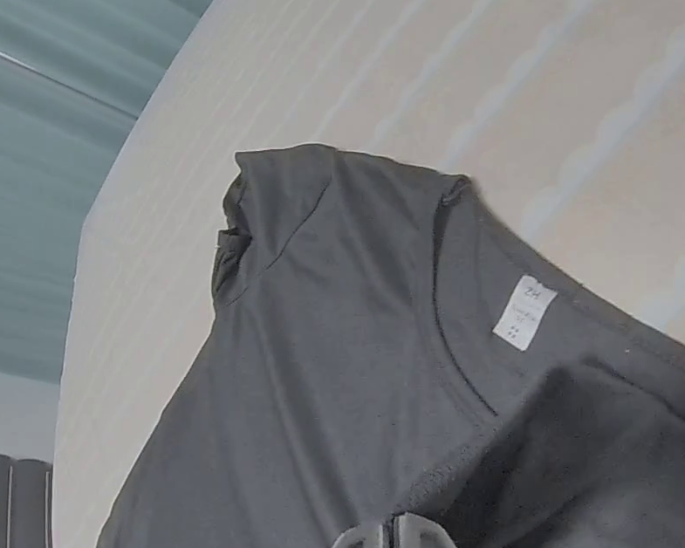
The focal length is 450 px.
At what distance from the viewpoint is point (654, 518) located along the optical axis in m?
0.125

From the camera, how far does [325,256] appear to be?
1.053 ft

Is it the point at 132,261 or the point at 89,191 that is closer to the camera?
the point at 132,261

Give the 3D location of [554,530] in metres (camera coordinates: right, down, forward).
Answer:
(0.078, 0.096, 0.144)

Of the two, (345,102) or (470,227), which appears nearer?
(470,227)

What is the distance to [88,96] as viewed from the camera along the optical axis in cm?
146.4

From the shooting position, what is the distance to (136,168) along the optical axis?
1044mm

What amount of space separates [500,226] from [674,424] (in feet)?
0.417

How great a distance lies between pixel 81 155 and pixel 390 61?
5.422 ft

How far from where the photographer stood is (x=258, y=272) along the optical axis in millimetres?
382

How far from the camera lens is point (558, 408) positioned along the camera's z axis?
0.161 metres

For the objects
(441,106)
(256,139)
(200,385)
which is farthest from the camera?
(256,139)

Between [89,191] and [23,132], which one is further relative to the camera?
[89,191]

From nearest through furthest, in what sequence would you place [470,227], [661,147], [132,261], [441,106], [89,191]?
[661,147]
[470,227]
[441,106]
[132,261]
[89,191]

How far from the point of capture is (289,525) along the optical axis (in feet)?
0.866

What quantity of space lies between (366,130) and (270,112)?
20.0 centimetres

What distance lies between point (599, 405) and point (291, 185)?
0.295 meters

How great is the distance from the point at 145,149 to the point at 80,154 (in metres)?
0.790

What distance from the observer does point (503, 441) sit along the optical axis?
0.159m

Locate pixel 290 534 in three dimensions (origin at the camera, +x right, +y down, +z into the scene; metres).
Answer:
(-0.035, 0.163, 0.260)

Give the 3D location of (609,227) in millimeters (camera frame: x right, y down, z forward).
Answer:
(121, -22, 185)

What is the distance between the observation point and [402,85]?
331mm

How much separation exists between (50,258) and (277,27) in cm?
179.6
